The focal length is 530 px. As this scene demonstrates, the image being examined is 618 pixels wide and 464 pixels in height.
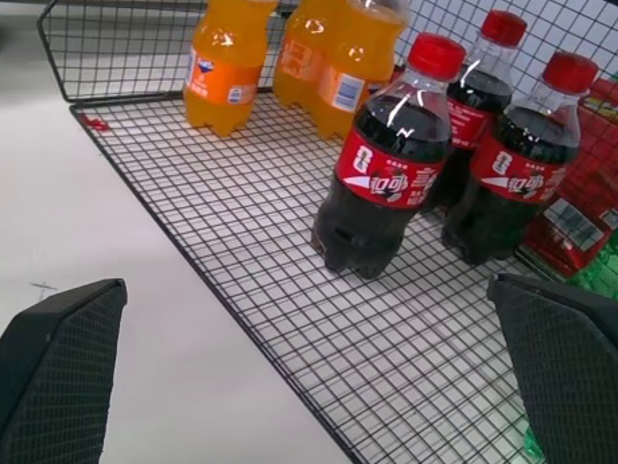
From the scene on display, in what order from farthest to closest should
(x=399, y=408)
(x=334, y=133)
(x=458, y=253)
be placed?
(x=334, y=133) → (x=458, y=253) → (x=399, y=408)

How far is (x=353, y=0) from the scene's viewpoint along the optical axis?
470 mm

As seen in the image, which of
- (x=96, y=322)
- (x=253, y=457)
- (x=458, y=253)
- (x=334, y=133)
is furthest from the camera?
(x=334, y=133)

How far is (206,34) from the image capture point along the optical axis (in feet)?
1.38

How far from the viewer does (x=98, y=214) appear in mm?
343

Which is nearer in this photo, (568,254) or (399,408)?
(399,408)

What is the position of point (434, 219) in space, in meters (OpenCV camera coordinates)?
(0.109, -0.010, 0.475)

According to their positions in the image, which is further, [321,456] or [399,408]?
[399,408]

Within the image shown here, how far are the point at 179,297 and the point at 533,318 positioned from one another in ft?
0.81

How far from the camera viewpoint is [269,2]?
41.6 cm

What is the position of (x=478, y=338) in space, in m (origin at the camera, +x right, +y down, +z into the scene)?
(0.117, 0.074, 0.373)

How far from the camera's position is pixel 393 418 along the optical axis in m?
0.29

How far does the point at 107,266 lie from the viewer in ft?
1.01

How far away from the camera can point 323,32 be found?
50.1cm

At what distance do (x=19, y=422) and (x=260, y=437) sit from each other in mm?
214

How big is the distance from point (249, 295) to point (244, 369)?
5.8cm

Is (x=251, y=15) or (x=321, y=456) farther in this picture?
(x=251, y=15)

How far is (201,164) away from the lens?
0.43 metres

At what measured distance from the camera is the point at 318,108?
517 mm

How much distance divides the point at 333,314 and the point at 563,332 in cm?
26.4

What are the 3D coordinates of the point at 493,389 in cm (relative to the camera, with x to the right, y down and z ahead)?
(11.6, 10.0, 33.8)

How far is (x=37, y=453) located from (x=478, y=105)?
406mm

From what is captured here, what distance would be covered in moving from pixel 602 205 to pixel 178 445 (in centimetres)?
38.3
